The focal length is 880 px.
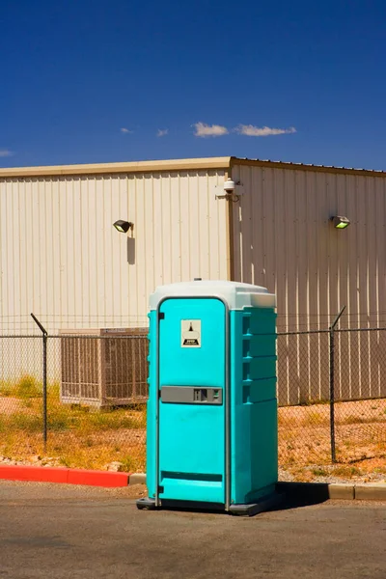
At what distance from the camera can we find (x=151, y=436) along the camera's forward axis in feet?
29.7

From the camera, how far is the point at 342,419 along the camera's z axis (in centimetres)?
1609

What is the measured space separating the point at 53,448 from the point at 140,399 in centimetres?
477

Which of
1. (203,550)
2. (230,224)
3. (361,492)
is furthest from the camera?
(230,224)

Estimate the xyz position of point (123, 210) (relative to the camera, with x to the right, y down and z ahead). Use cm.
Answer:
(-149, -168, 1888)

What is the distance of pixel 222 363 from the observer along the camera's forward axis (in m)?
8.70

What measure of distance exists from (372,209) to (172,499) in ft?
41.2

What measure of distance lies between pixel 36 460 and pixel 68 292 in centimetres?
820

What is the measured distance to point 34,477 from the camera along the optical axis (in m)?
10.9

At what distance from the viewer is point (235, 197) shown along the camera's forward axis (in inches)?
702

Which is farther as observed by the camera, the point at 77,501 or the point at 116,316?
the point at 116,316

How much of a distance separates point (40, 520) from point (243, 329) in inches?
106

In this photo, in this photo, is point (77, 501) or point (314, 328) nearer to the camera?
point (77, 501)

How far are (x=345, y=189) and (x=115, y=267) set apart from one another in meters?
5.38

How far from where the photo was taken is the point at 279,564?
22.1 feet

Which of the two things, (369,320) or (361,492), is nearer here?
(361,492)

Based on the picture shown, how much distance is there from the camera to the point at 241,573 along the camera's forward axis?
6.52 metres

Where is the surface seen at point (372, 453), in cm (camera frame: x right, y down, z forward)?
(240, 219, 1184)

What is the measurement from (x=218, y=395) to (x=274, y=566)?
234 centimetres

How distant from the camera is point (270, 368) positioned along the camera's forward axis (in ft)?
30.4

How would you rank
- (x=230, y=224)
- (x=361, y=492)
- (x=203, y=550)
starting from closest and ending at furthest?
(x=203, y=550) < (x=361, y=492) < (x=230, y=224)

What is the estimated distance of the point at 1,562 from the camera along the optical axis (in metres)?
6.90

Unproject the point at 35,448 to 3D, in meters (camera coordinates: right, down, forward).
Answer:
(-2.24, 2.26, 12.57)
